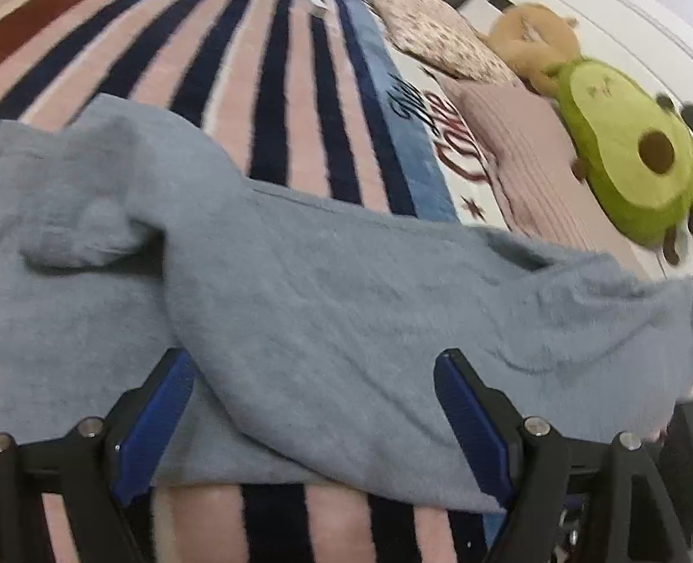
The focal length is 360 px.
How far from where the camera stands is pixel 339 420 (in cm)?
17.5

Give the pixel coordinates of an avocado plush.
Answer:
[630,160]

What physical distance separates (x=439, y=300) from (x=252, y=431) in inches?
7.09

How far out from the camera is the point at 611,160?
0.469 meters

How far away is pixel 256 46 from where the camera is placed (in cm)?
35.8

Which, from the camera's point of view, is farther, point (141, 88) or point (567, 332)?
point (567, 332)

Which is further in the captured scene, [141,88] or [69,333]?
[141,88]

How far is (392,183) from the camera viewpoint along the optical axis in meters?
0.338

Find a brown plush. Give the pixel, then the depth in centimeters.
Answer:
[535, 36], 70.7 centimeters

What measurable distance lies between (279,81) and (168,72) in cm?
12.3

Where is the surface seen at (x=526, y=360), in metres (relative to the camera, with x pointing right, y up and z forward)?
(0.164, -0.073, 0.295)

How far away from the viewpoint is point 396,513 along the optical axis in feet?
0.561

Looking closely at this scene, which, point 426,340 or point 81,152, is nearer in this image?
point 81,152

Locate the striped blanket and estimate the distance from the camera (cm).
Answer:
[259, 36], 37.6 cm

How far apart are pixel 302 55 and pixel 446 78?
0.366 meters

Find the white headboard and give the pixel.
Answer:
(671,36)

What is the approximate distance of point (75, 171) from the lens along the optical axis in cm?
14.2

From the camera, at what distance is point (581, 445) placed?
0.070 m

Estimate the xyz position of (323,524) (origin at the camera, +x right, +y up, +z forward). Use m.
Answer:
(-0.008, -0.120, 0.148)

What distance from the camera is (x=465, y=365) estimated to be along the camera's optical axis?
11.0 centimetres

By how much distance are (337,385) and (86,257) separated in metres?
0.143
